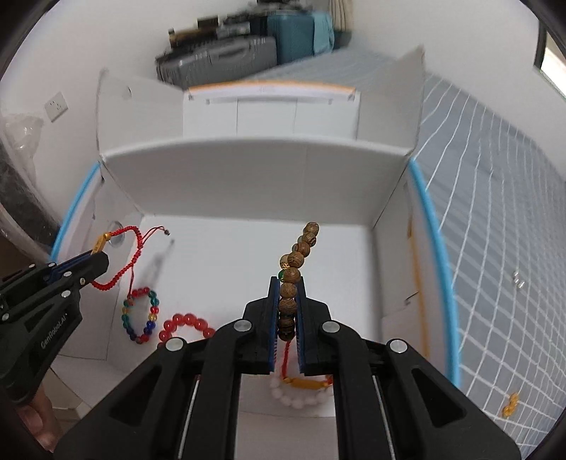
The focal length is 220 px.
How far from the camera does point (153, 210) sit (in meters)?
0.263

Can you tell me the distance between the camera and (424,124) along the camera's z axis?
47.7cm

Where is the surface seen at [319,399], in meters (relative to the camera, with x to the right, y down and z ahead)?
(0.030, 0.161, 0.161)

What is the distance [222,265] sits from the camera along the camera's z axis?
236mm

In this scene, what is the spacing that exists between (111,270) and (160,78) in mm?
768

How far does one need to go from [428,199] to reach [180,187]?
0.242 meters

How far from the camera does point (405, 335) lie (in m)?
0.146

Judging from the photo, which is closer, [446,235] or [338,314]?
[338,314]

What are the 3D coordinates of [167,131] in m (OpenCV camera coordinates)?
(-0.215, -0.177, 0.315)

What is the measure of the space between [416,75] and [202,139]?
209mm

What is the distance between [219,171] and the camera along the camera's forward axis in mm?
200

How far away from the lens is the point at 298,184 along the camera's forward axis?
21.0 centimetres

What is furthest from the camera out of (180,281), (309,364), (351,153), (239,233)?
(239,233)

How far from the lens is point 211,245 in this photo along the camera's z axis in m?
0.249

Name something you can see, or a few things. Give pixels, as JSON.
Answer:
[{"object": "small gold trinket", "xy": [511, 405]}, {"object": "grey checked bedspread", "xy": [488, 212]}, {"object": "brown wooden bead bracelet", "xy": [294, 269]}, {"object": "pale pink bead bracelet", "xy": [301, 396]}, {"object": "multicoloured glass bead bracelet", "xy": [140, 315]}, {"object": "red round-bead bracelet", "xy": [186, 327]}]

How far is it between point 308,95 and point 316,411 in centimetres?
46.1

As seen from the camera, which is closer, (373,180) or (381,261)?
(373,180)

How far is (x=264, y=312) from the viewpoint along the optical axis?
0.088m
